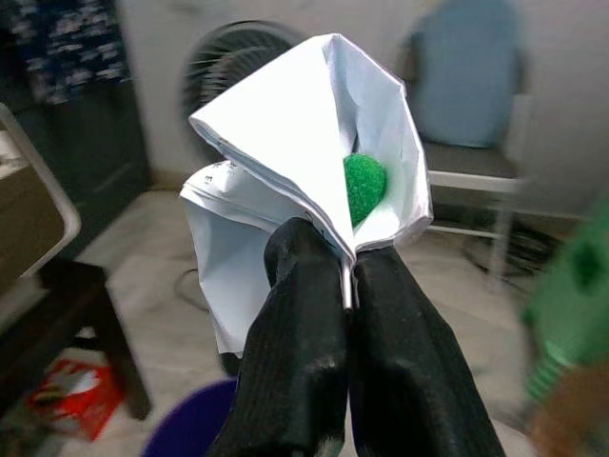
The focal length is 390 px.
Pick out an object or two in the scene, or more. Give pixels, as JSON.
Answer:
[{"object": "paper", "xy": [294, 171]}]

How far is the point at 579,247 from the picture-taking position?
36.69 inches

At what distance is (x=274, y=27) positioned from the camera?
0.52 metres

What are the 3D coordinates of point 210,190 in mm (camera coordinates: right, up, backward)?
(-27, 10, -112)

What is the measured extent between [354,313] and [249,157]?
0.127 feet

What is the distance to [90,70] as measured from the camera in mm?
1159

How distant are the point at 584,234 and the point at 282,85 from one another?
1067 millimetres

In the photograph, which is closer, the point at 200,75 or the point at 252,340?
the point at 252,340

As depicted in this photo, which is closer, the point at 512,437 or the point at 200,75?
the point at 200,75

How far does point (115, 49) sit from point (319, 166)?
1.35 meters

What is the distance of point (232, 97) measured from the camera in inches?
3.77

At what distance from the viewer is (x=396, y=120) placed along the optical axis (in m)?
0.10

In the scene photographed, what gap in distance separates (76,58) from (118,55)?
139 millimetres

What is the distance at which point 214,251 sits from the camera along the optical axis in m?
0.12

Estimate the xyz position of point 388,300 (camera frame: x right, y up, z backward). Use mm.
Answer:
(14, -12, -64)

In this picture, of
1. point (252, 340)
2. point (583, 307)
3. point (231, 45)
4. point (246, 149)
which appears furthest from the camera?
point (583, 307)

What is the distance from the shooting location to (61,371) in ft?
2.77

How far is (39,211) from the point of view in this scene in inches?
20.41
